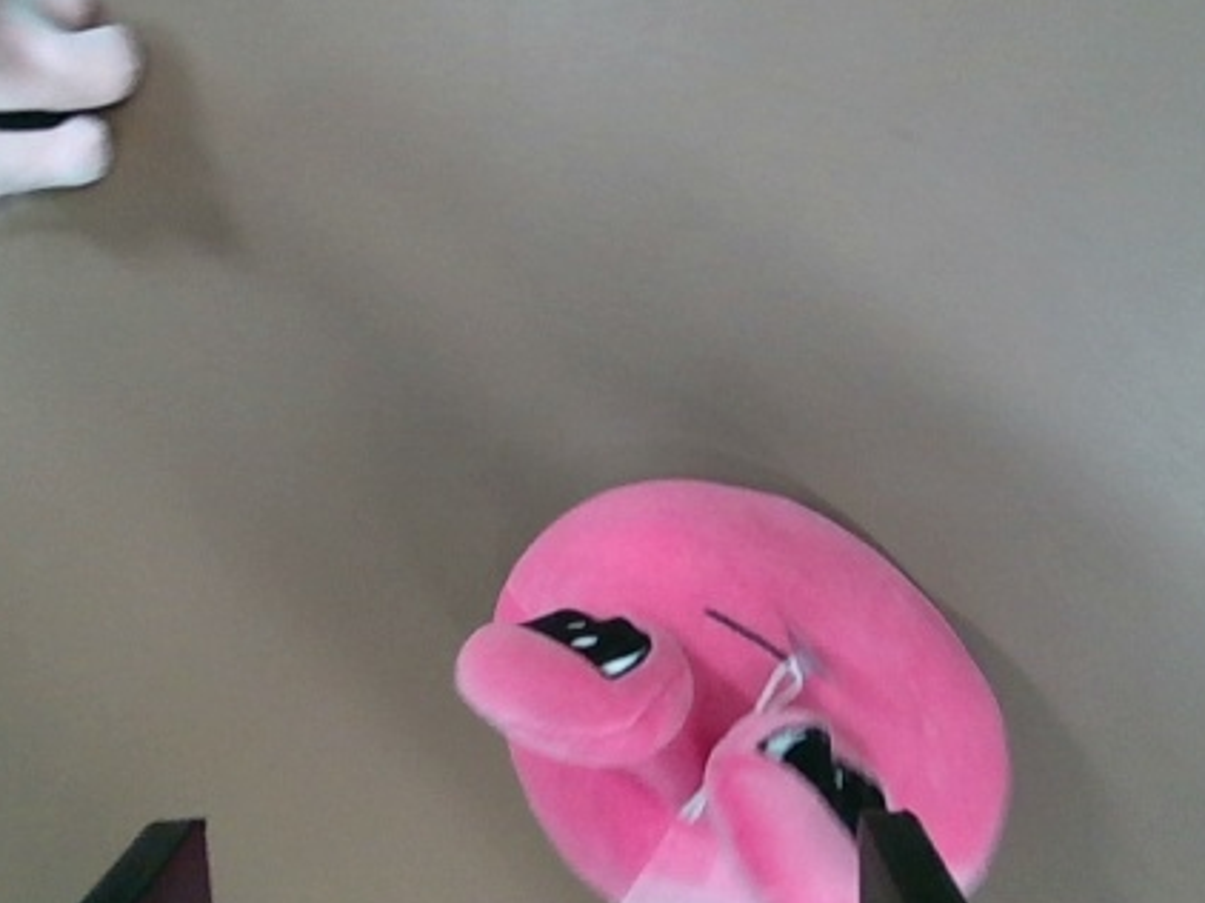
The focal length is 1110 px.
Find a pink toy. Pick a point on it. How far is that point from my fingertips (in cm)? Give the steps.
Where the fingertips would meet: pixel (536, 835), depth: about 16.4 cm
Pink toy: pixel (712, 678), depth: about 30.8 cm
Ahead = object depth - fingertip depth = 30.8 - 16.4 = 14.4 cm
Right of the fingertips: about 4.0 cm
Down from the fingertips: about 0.9 cm
Distance = sqrt(ahead^2 + right^2 + down^2) = sqrt(14.4^2 + 4.0^2 + 0.9^2) = 15.0 cm
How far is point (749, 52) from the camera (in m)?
0.460
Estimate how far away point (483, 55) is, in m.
0.512
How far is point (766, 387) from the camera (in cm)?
45.6
